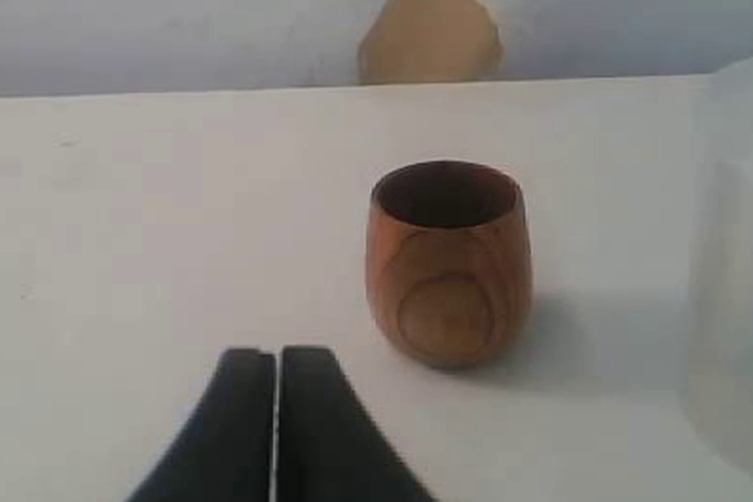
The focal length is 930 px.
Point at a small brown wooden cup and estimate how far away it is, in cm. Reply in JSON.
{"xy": [446, 251], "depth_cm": 38.7}
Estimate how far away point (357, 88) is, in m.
0.76
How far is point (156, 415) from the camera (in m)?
0.41
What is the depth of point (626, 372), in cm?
41.2
